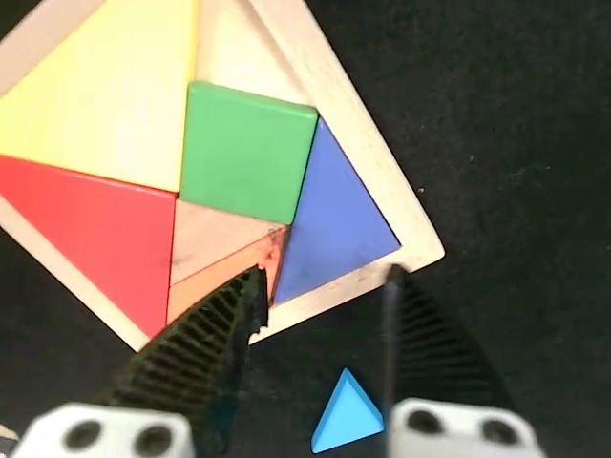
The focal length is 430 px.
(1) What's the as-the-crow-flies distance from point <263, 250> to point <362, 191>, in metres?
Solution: Straight line: 0.041 meters.
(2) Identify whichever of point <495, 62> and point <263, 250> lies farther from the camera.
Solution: It would be point <263, 250>.
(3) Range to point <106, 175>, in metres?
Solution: The depth is 0.142 meters.
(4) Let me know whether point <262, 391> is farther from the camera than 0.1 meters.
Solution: yes
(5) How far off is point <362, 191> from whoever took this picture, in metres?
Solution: Roughly 0.143 meters.
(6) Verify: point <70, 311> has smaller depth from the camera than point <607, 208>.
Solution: no
